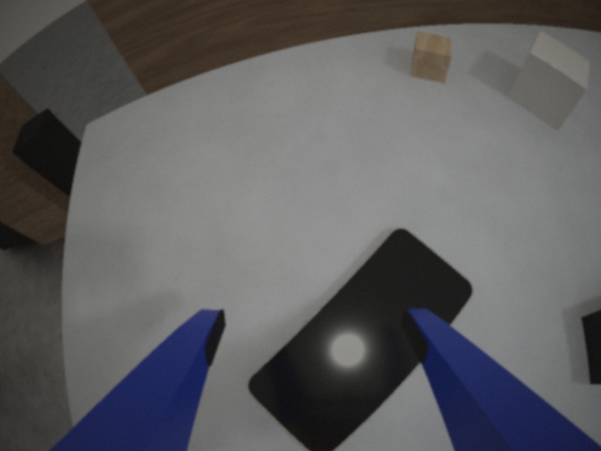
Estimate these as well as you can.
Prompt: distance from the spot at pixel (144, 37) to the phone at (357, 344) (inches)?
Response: approx. 21.5 in

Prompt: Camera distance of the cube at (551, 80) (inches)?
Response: approx. 7.3 in

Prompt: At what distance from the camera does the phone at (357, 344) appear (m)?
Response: approx. 0.168 m

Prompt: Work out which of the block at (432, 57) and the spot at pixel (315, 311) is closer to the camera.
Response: the spot at pixel (315, 311)

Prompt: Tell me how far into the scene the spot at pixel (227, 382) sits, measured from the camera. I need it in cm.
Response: approx. 17.6 cm

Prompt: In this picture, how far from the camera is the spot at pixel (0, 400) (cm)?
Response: approx. 83.5 cm

